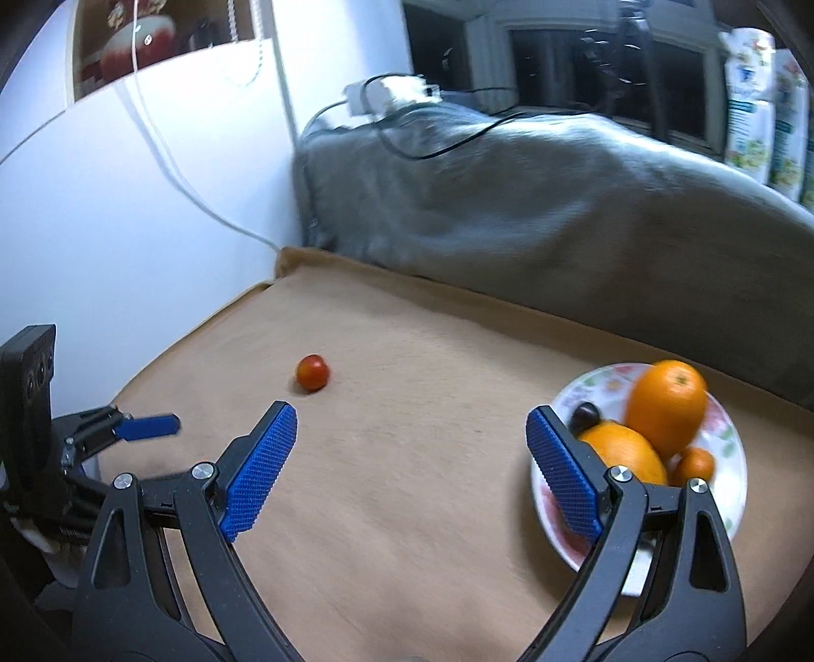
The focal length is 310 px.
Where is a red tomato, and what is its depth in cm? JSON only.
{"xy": [312, 376], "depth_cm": 27.2}
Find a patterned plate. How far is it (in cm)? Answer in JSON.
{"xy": [606, 387], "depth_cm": 20.5}
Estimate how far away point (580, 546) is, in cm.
12.3
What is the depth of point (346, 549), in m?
0.162
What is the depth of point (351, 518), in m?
0.181
